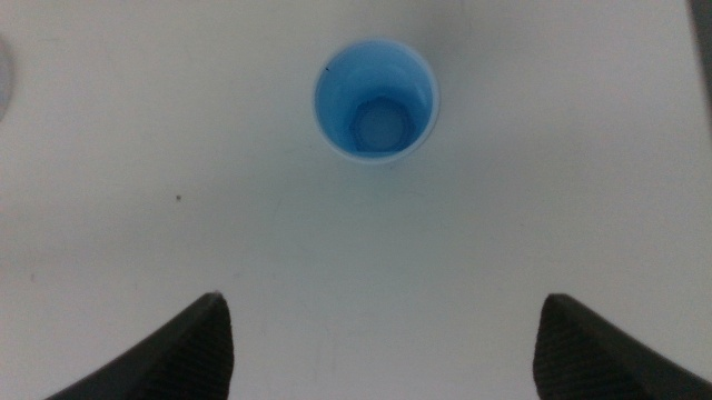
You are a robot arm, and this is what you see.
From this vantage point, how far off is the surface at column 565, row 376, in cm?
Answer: 10.3 cm
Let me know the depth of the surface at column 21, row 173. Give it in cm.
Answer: 38.3 cm
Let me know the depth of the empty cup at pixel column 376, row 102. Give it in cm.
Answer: 34.8 cm
